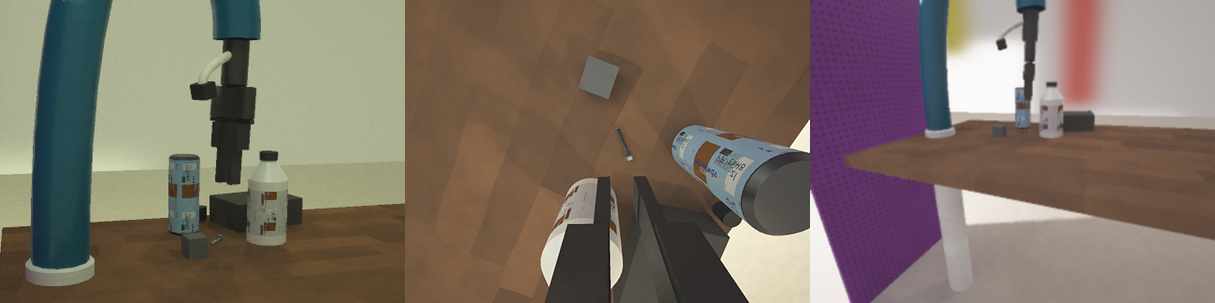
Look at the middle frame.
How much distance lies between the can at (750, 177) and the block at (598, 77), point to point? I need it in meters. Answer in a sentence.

distance from the can at (750, 177) to the block at (598, 77) is roughly 0.15 m

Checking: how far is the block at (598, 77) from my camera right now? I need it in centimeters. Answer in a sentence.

The estimated depth of the block at (598, 77) from the camera is 19 cm.

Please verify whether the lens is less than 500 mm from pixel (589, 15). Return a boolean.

true

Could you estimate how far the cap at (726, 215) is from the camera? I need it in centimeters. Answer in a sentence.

The distance between the lens and the cap at (726, 215) is 23 cm.

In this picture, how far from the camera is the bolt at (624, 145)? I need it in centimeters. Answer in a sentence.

The distance from the camera to the bolt at (624, 145) is 23 cm.

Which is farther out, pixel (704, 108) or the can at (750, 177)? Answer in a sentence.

Looking at pixel (704, 108) and the can at (750, 177), the one further back is pixel (704, 108).

